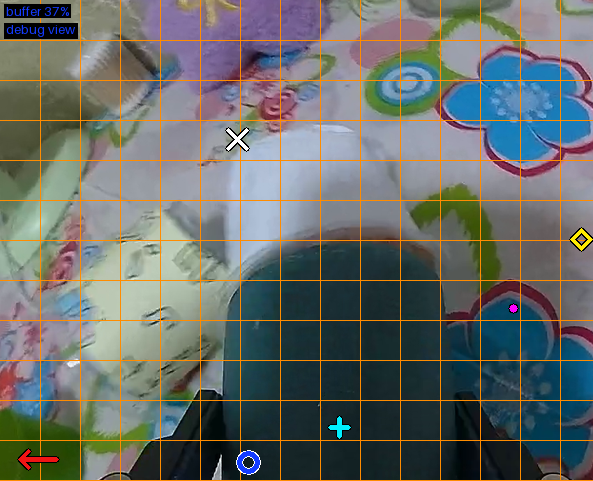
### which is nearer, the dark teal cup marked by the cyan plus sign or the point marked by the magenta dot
The dark teal cup marked by the cyan plus sign is the nearer one.

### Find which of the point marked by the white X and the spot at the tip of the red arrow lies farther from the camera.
The point marked by the white X is the more distant one.

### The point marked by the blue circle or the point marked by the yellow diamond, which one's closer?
The closer one is the point marked by the blue circle.

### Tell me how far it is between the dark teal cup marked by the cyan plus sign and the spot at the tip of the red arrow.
Close to 0.191m.

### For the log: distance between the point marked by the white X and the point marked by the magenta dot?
About 0.196m apart.

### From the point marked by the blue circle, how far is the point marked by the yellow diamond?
It's about 0.144m.

